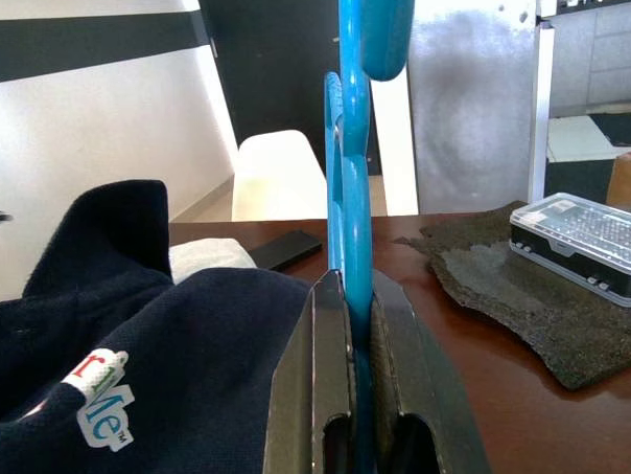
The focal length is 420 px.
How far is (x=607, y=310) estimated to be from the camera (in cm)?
37.5

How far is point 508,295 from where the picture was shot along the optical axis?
41.7 cm

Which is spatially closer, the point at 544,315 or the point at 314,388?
the point at 314,388

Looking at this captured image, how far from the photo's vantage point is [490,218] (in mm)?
559

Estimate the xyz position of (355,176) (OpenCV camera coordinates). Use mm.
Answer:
(8, -13, 87)

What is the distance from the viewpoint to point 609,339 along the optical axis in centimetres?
35.2

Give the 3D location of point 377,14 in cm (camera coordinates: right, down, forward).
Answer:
(1.1, -3.8, 7.1)

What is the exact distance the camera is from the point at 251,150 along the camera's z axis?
3.750 ft

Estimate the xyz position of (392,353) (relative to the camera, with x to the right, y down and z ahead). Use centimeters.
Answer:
(1.3, 2.0, 7.3)

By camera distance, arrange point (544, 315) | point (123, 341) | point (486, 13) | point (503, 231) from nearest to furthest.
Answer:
point (123, 341), point (544, 315), point (503, 231), point (486, 13)

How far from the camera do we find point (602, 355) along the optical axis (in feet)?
1.12

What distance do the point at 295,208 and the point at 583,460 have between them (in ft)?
3.03

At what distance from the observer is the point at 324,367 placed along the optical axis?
72 millimetres

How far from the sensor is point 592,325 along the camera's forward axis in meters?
0.36

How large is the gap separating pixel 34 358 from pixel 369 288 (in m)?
0.14

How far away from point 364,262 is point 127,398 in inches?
3.39

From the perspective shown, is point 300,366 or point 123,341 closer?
point 300,366

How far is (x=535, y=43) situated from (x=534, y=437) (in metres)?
1.33

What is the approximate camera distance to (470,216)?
0.57 metres

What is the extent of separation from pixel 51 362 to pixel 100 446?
55 millimetres

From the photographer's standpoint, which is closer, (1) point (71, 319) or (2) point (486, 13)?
(1) point (71, 319)

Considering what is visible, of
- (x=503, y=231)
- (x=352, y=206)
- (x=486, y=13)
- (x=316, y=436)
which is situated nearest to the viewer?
(x=316, y=436)
